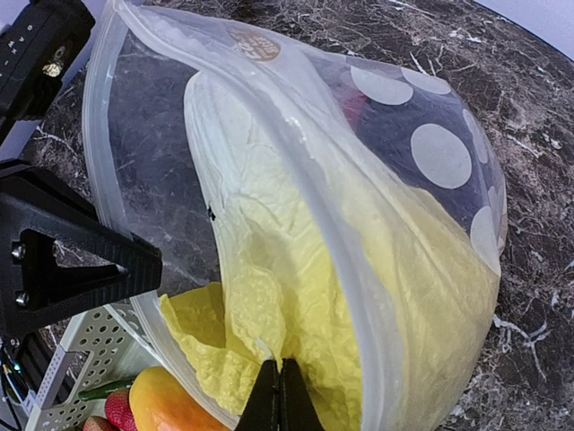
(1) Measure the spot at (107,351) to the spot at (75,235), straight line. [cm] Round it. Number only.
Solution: 19
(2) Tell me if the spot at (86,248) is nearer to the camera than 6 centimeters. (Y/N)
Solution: N
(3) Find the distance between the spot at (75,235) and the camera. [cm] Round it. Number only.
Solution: 10
